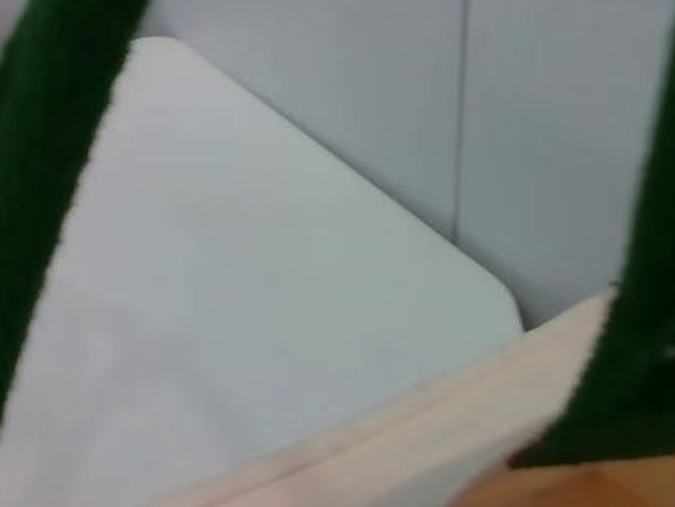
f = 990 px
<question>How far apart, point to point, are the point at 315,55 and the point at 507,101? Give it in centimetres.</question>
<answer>About 16.4 cm apart.</answer>
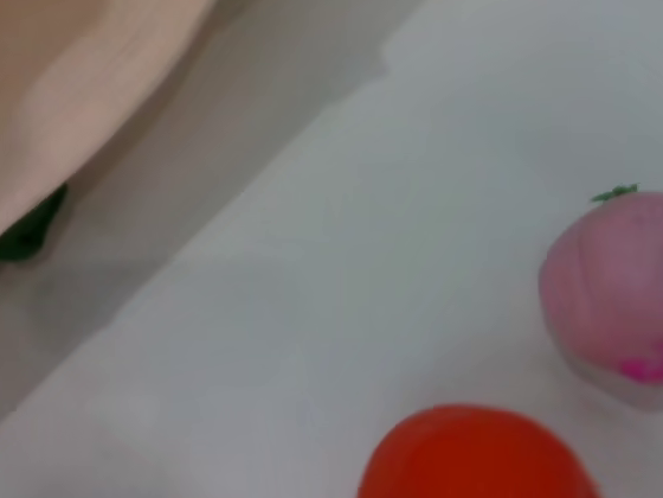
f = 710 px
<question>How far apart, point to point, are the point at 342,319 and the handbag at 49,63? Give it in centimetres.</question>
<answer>About 15.9 cm apart.</answer>
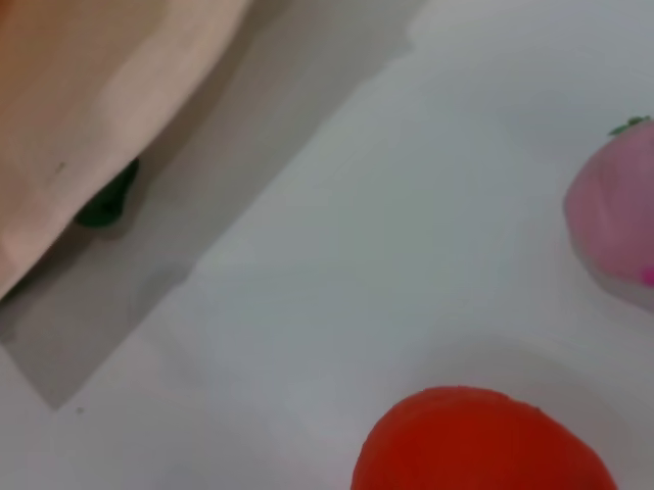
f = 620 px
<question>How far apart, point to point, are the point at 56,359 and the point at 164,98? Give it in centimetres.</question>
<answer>About 12.7 cm apart.</answer>
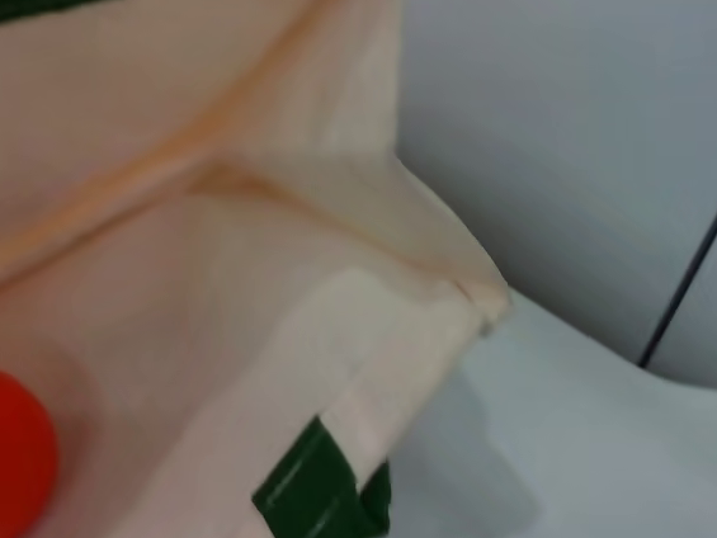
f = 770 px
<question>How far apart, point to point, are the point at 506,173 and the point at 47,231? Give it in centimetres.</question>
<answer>About 22.2 cm apart.</answer>
